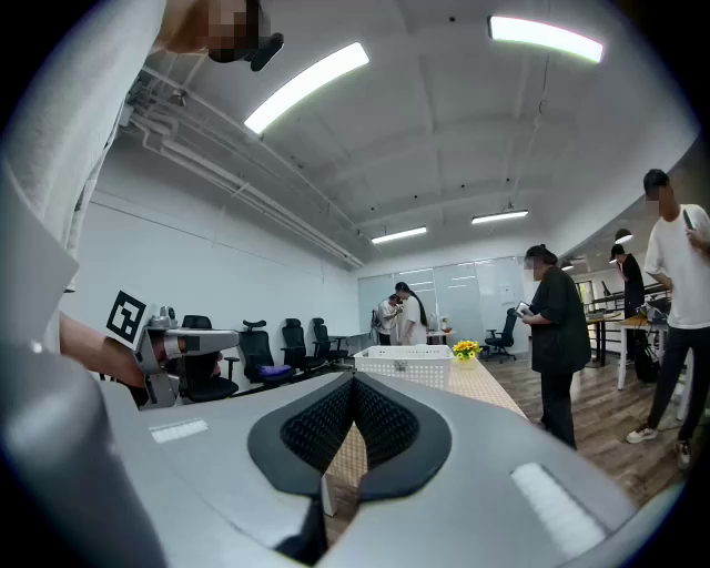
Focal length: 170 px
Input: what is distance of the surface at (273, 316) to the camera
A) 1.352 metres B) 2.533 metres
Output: B)
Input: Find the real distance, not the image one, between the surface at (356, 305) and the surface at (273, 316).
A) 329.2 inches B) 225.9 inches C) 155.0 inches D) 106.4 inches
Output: D)
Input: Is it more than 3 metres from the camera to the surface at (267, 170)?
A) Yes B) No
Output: B)
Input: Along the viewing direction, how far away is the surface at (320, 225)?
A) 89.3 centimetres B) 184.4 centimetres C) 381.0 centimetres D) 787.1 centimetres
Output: C)
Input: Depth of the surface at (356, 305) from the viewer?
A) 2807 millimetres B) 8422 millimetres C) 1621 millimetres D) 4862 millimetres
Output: D)
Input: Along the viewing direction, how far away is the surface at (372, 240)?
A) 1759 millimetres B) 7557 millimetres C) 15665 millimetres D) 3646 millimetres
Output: D)
